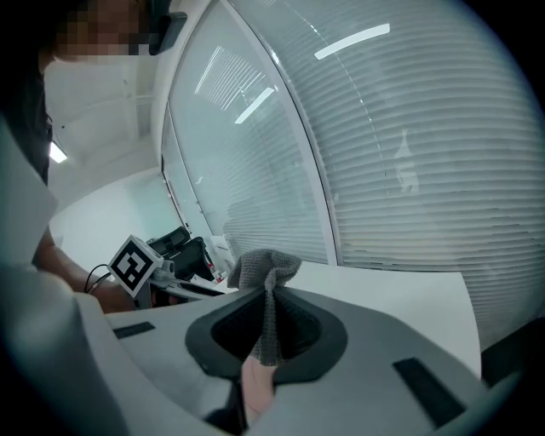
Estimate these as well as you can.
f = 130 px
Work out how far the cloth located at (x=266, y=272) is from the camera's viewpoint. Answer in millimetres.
112 millimetres
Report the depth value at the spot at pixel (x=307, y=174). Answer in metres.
0.349 metres
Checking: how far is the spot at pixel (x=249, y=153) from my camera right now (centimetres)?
46.2 centimetres
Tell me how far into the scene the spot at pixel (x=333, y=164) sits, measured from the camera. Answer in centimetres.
29.8 centimetres
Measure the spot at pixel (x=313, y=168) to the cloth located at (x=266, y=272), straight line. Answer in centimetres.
31.2 centimetres
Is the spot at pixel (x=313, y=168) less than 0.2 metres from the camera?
No
